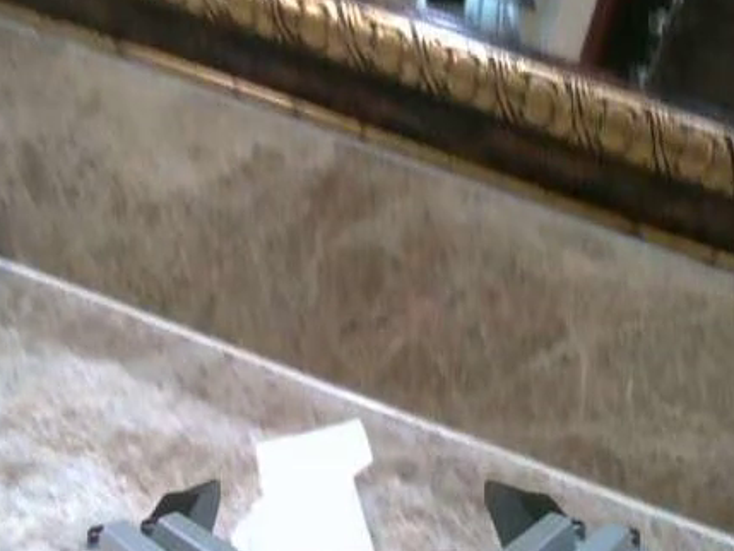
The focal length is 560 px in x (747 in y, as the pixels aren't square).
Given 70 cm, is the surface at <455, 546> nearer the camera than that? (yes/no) Yes.
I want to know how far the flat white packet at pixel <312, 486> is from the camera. About 28.3 cm.
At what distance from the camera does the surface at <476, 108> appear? About 29.1 cm.
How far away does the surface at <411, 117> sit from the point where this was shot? About 29.9 cm.
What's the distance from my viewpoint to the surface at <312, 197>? About 31.9 cm.
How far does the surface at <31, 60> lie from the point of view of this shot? About 31.9 cm.
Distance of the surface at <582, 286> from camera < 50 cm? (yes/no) Yes.
